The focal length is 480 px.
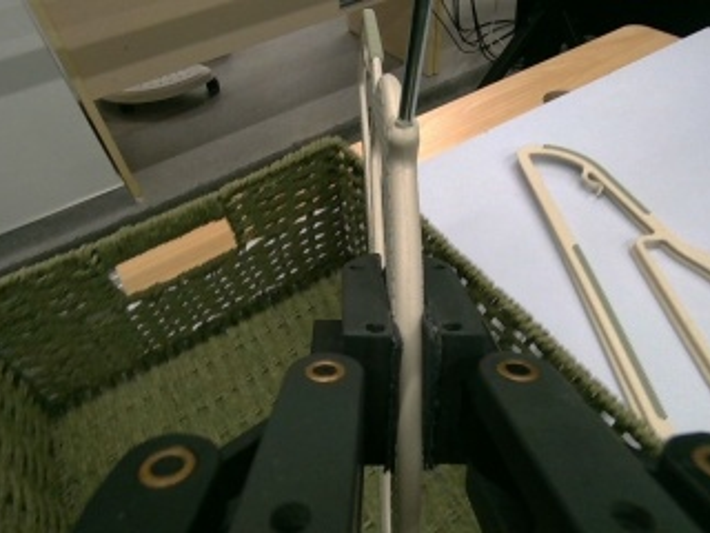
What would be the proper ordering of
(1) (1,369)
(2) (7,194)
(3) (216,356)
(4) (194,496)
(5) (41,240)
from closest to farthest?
(4) (194,496)
(1) (1,369)
(3) (216,356)
(2) (7,194)
(5) (41,240)

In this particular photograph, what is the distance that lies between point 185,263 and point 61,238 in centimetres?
114.1

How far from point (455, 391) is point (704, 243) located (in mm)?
425

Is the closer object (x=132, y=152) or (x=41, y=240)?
(x=41, y=240)

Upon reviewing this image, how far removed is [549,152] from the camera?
0.478m

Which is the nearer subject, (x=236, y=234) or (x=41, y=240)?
(x=236, y=234)

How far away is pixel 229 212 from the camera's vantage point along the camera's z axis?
31.5cm

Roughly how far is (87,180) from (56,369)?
1195 millimetres

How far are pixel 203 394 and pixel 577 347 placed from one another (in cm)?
26.8

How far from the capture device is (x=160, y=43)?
1256 mm

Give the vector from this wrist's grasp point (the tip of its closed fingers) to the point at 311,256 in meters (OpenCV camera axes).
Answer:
(-0.042, -0.016, 0.277)

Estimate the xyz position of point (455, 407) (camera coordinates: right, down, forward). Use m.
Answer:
(0.017, 0.024, 0.083)

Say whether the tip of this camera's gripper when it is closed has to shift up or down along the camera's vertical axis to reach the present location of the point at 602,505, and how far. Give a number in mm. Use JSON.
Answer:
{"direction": "down", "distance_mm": 17}

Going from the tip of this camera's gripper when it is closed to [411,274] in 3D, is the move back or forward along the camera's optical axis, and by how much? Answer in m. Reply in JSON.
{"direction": "back", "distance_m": 0.027}

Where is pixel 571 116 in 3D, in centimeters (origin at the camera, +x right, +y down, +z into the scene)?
(24.0, -16.6, 53.8)

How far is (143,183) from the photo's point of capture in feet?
4.918

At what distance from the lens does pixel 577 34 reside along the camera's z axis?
1.414m

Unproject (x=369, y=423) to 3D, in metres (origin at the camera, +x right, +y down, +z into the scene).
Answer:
(0.002, 0.027, 0.082)

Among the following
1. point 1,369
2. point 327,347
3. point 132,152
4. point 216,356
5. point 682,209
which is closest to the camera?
point 327,347

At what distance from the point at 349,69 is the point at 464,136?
4.825 ft

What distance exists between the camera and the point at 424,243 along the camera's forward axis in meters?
0.276

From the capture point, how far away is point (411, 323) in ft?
0.282

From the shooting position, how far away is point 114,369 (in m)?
0.343

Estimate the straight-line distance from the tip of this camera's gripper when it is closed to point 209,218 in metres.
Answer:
0.223

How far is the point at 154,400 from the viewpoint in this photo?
1.095 feet

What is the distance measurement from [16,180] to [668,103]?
1.406 metres
